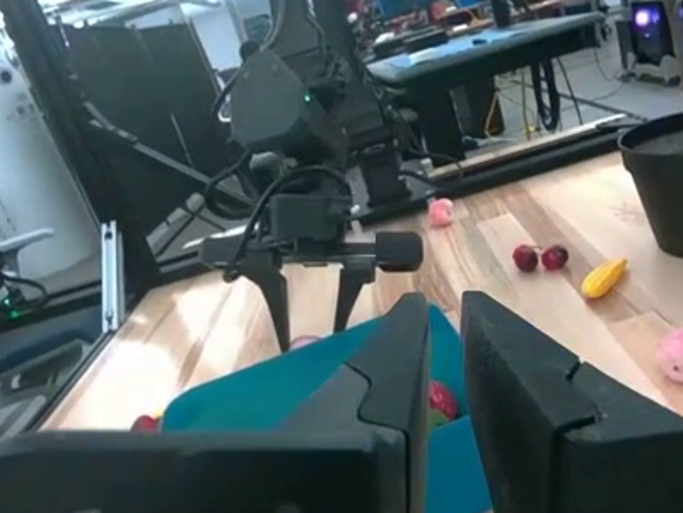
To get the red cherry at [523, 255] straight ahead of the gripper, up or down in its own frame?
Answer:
Down.
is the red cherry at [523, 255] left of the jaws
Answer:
No
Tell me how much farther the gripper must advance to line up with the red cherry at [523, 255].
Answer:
About 37.2 centimeters.
